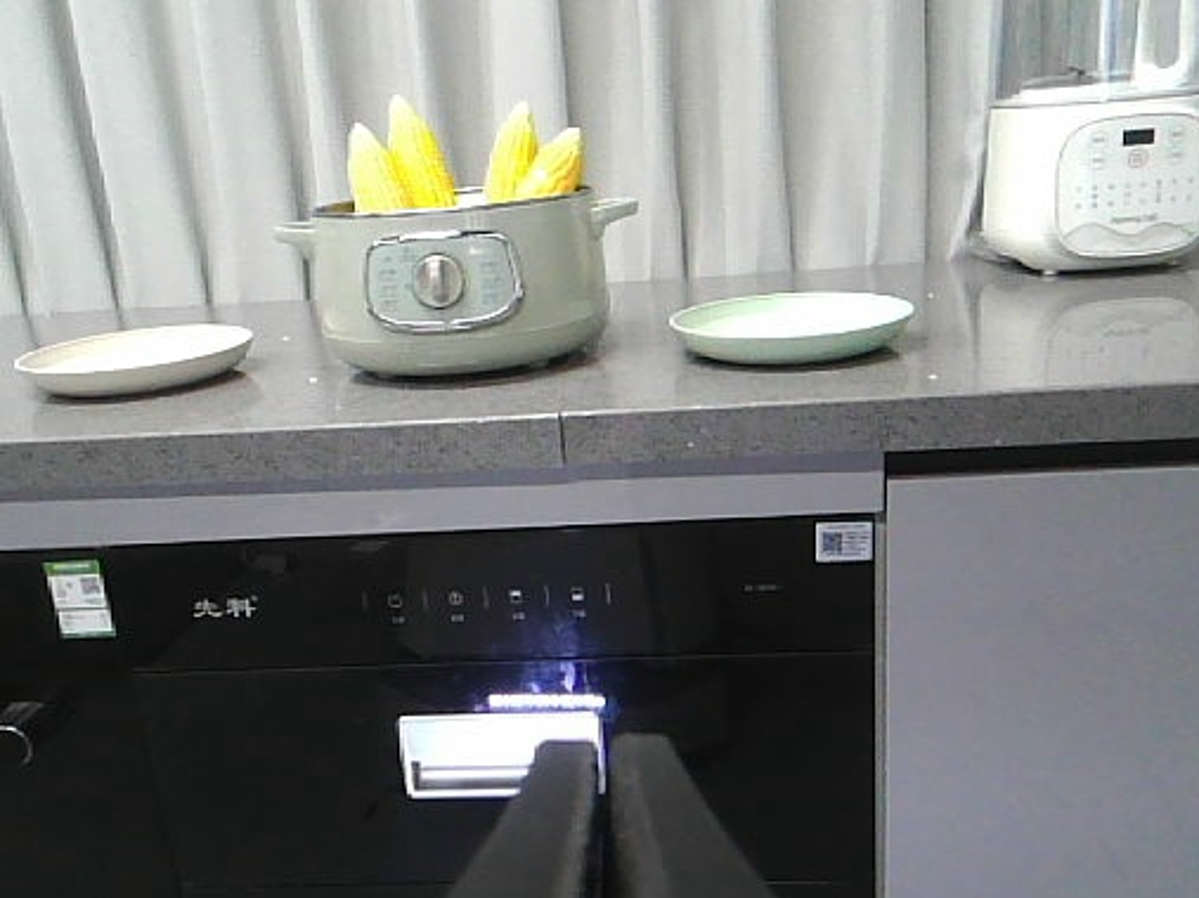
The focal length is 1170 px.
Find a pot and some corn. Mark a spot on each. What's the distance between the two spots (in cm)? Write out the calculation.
Pot: pixel (476, 284), depth ≈ 88.8 cm
Corn: pixel (419, 159), depth ≈ 104.1 cm
Difference across the image ≈ 15.8 cm
Depth difference = 104.1 - 88.8 = 15.3 cm
Straight-line distance = √(difference across the image² + depth difference²) = √(15.8² + 15.3²) = 22.0 cm
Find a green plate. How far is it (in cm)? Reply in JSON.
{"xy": [750, 317], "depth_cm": 103.4}
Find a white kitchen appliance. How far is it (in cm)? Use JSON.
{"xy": [1103, 116], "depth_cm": 111.7}
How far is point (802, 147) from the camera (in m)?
1.359
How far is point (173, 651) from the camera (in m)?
0.949
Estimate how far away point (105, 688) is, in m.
0.968
